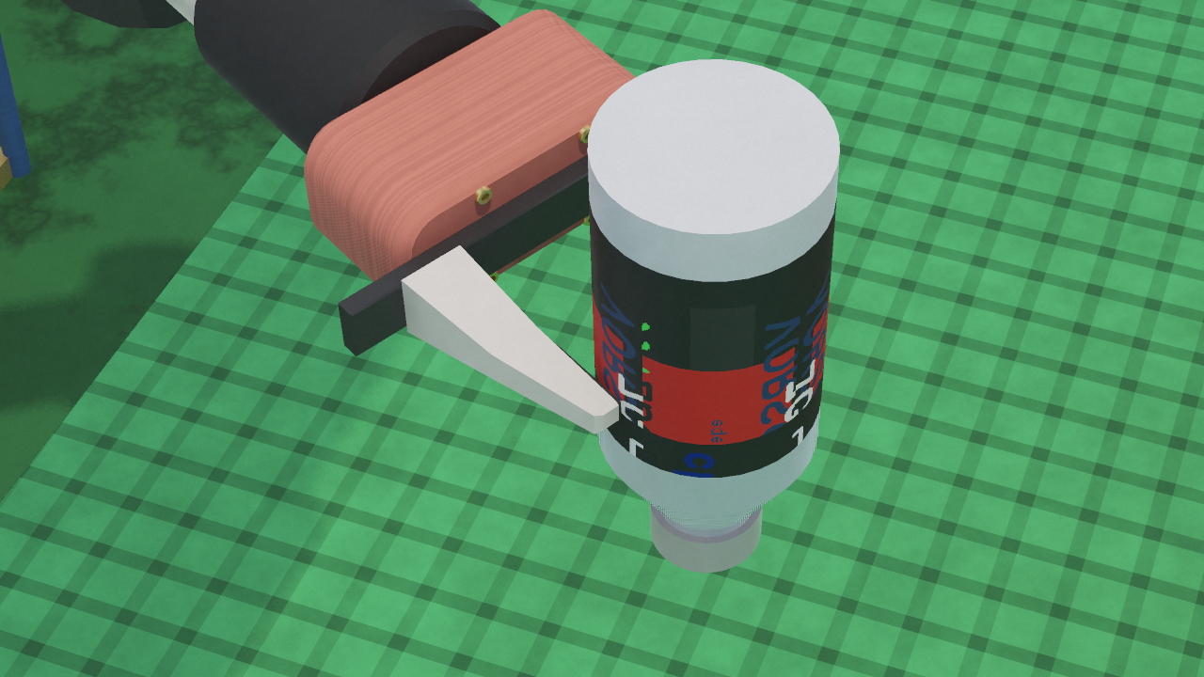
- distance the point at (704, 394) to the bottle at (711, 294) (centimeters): 3.4
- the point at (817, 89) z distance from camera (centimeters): 246.1
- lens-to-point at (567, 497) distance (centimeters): 206.4
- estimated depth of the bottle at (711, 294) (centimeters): 52.0
